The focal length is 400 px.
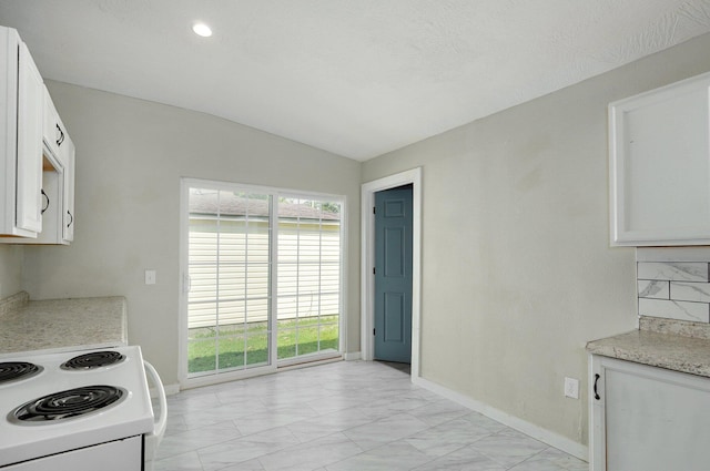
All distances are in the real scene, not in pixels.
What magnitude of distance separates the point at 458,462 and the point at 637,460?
1001 millimetres

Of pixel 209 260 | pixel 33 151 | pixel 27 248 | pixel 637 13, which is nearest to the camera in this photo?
pixel 33 151

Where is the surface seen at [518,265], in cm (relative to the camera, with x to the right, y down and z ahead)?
(119, 22, 289)

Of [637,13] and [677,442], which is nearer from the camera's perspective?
[677,442]

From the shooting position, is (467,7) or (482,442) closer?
(467,7)

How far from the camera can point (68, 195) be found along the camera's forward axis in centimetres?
268

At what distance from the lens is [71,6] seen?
2.24 m

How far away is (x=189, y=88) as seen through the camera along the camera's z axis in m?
3.22

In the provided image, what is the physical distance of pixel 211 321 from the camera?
3811 millimetres

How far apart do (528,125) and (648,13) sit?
1.00 meters

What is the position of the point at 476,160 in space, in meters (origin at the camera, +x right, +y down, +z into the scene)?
(0.99, -0.62, 3.25)

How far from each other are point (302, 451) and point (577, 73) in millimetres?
2923

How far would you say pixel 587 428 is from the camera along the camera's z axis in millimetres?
2420

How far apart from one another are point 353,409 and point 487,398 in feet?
3.49

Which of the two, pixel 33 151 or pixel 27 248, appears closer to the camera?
pixel 33 151

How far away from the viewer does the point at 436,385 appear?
11.8 feet

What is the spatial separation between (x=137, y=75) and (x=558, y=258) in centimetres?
336

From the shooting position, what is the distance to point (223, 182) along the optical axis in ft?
12.6

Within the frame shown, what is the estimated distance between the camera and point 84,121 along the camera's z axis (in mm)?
3258

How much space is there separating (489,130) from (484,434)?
89.1 inches

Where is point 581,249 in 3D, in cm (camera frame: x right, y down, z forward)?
(143, 9, 249)

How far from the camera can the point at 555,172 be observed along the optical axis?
266 centimetres

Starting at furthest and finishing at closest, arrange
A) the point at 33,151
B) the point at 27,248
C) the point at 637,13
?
the point at 27,248
the point at 637,13
the point at 33,151
